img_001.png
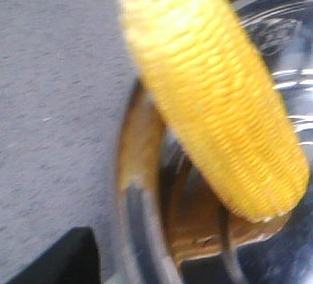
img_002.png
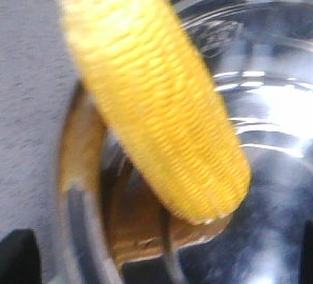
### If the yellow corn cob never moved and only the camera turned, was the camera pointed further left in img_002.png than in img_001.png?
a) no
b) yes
a

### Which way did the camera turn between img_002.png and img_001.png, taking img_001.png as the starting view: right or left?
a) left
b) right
b

